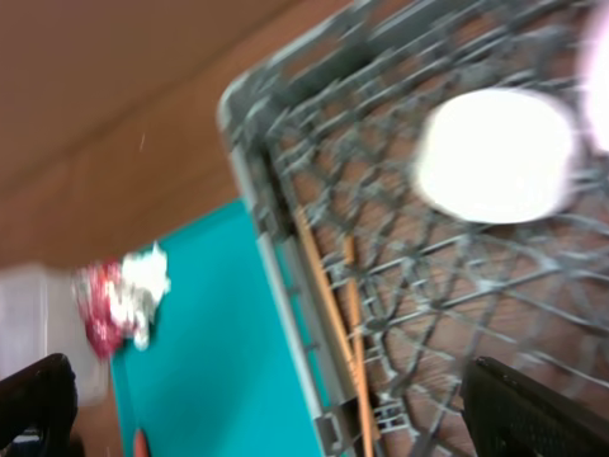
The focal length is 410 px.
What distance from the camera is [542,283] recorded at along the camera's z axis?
35.8 cm

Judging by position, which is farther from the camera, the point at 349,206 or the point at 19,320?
the point at 19,320

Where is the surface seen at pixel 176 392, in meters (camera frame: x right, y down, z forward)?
(-0.161, 0.206, 0.504)

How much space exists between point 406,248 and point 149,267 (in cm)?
33.2

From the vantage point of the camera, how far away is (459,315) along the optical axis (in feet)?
1.255

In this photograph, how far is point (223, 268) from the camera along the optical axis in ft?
1.653

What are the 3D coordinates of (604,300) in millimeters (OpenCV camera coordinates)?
(232, 56, 339)

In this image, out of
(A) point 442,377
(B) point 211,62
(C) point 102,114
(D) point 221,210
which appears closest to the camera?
(A) point 442,377

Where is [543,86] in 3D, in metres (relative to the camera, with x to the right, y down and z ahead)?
(0.209, -0.125, 0.378)

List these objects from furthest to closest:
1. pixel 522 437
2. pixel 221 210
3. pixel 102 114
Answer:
pixel 102 114
pixel 221 210
pixel 522 437

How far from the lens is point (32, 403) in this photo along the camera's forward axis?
0.074 m

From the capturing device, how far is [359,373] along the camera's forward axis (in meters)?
0.376

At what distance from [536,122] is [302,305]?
0.236 metres

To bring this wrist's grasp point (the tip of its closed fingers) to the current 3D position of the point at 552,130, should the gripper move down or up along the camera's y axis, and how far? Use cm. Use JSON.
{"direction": "up", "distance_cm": 10.5}

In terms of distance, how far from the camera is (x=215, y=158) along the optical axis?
543 millimetres

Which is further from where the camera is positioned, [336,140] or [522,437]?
[336,140]

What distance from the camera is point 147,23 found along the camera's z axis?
0.488 metres

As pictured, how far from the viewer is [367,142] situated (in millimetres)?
444

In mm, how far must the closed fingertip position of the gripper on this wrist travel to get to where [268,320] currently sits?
381

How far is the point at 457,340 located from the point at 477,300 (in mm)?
41

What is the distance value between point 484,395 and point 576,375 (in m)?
0.317

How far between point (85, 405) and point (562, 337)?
593 mm

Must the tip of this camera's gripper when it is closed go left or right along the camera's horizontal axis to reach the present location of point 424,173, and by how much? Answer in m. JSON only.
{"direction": "right", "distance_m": 0.102}

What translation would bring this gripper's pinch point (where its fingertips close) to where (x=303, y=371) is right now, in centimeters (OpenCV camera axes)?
(0.7, 8.2, 24.4)

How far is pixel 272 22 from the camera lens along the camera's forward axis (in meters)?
0.538

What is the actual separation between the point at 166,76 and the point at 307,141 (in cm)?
26.3

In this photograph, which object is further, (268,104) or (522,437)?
(268,104)
